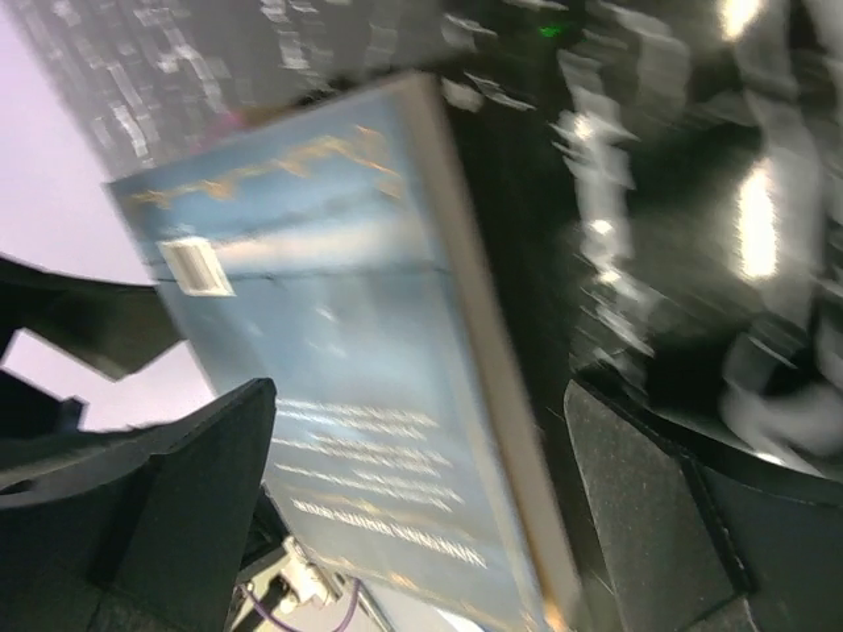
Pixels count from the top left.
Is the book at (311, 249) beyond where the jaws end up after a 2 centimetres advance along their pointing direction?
Yep
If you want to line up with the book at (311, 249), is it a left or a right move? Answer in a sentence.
To bring the tool in line with the book at (311, 249), nudge it left.
